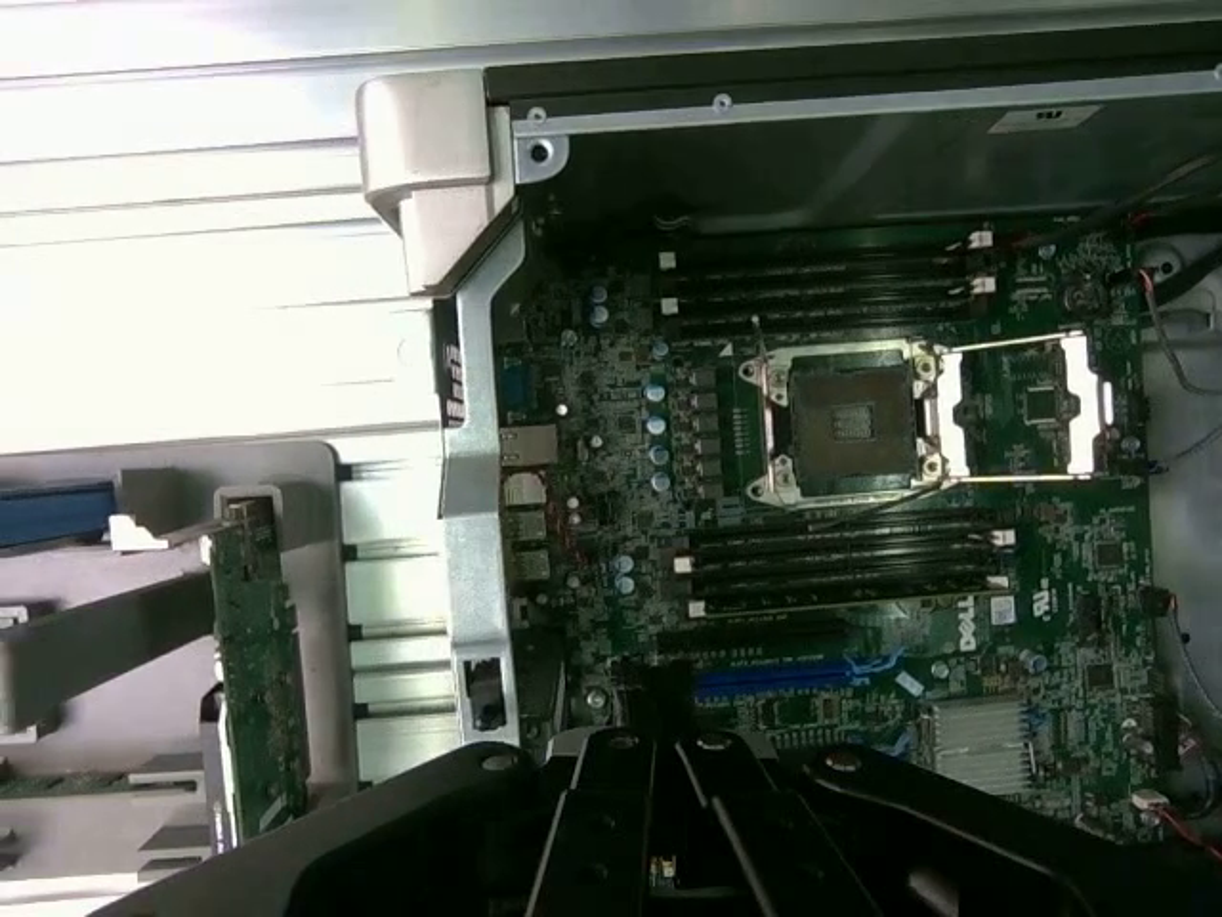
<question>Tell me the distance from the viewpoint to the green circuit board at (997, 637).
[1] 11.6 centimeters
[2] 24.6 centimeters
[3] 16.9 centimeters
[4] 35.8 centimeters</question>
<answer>[4] 35.8 centimeters</answer>
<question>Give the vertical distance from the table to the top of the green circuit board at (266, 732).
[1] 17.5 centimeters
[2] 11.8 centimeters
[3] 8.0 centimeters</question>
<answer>[3] 8.0 centimeters</answer>
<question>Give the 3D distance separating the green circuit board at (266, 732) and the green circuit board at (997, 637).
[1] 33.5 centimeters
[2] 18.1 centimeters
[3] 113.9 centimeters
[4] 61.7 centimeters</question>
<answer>[1] 33.5 centimeters</answer>
